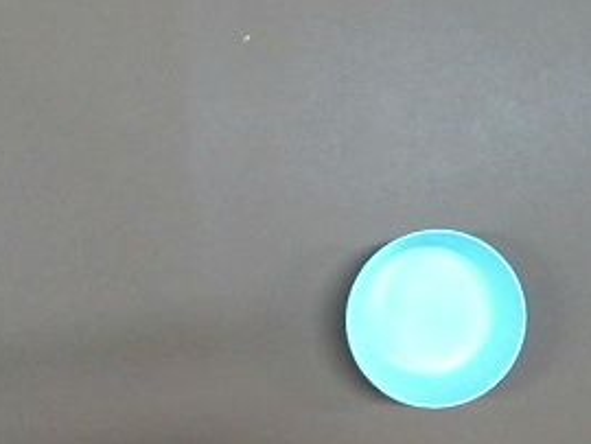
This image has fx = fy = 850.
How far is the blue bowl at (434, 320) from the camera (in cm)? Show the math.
True span ≈ 12.5 cm
Edges: (344, 319), (528, 319)
Apparent span = 528 - 344 = 184 px
Distance from the camera = focal length × true span / apparent span = 850 × 12.5 / 184 = 57.7 cm
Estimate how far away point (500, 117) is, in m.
0.59
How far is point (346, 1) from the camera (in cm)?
57.8
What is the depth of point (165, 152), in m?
0.59
